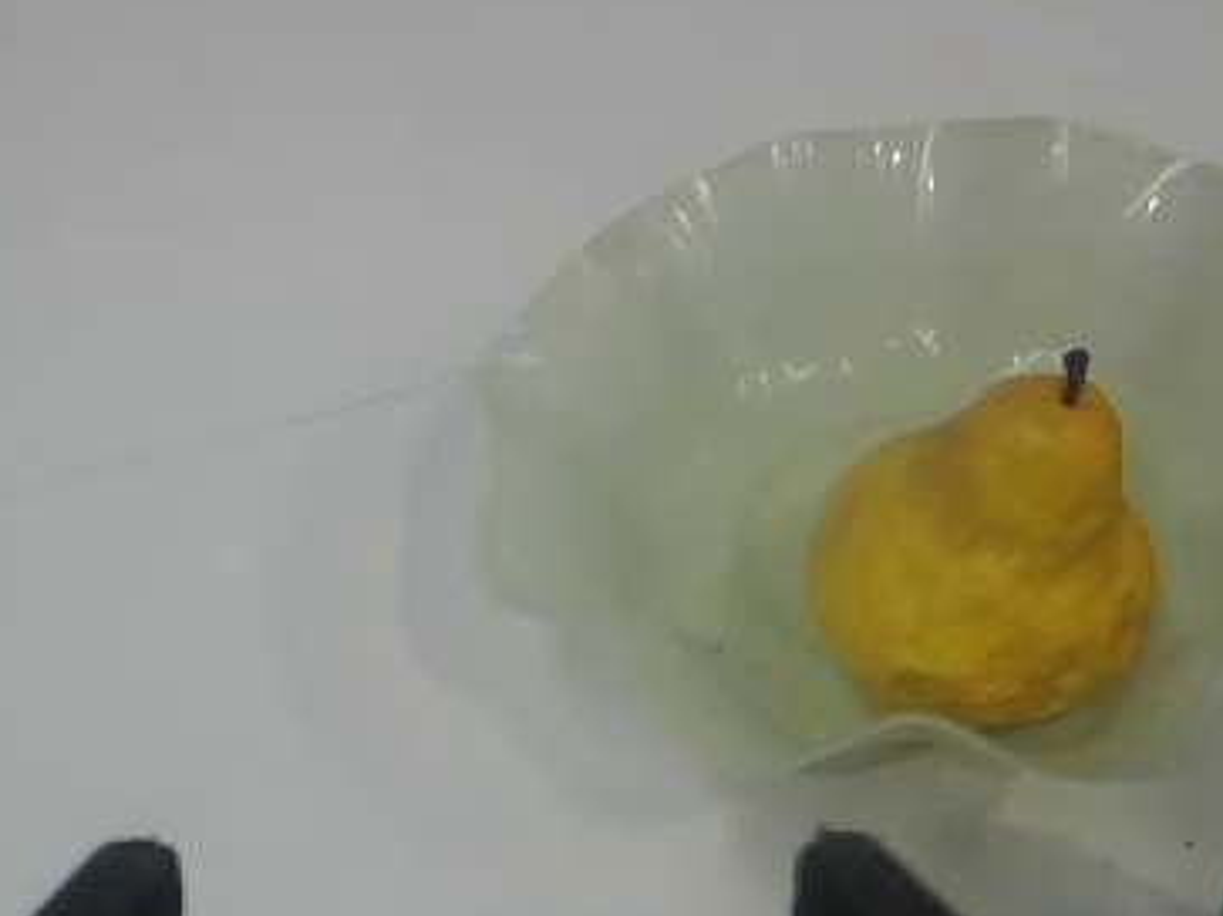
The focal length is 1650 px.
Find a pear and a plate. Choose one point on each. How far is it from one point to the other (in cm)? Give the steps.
Pear: pixel (985, 557), depth ≈ 34.6 cm
Plate: pixel (618, 409), depth ≈ 44.8 cm
Gap across the image ≈ 7.6 cm
Depth gap = 44.8 − 34.6 = 10.2 cm
Distance = √(gap across the image² + depth gap²) = √(7.6² + 10.2²) = 12.7 cm
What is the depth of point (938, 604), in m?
0.351
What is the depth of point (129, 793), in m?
0.428
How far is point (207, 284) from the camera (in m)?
0.568
